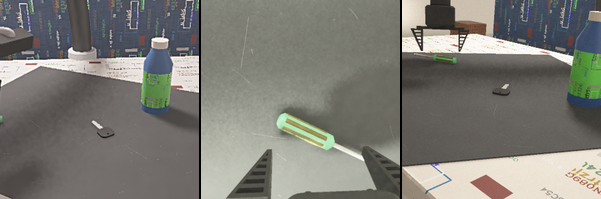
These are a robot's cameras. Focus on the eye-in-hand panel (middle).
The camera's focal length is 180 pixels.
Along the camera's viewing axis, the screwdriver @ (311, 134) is 0.16m out.
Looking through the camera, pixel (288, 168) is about 0.19m away.
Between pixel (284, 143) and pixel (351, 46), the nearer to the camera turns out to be pixel (351, 46).
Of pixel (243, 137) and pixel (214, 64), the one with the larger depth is pixel (243, 137).
